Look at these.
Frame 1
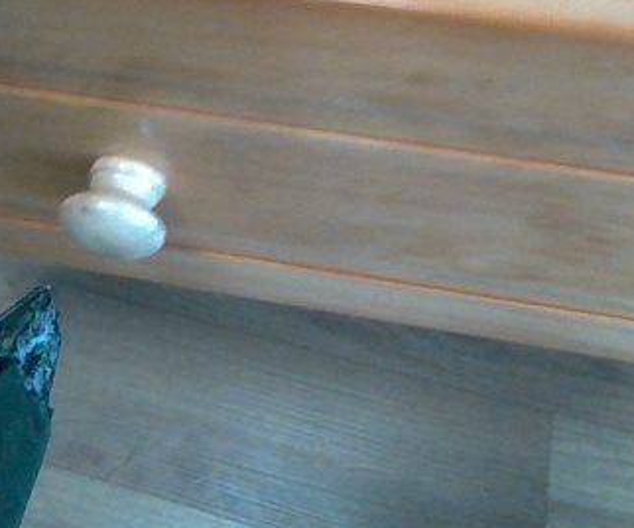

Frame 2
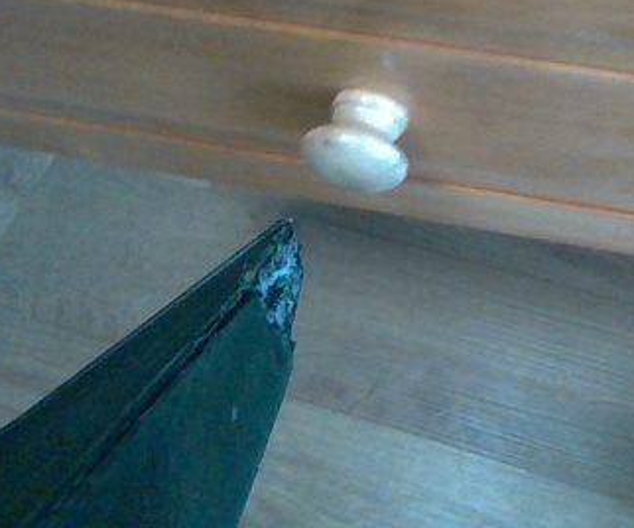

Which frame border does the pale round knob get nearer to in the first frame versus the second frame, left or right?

left

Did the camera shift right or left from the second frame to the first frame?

right

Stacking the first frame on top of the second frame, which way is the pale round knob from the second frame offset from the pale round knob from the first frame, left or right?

right

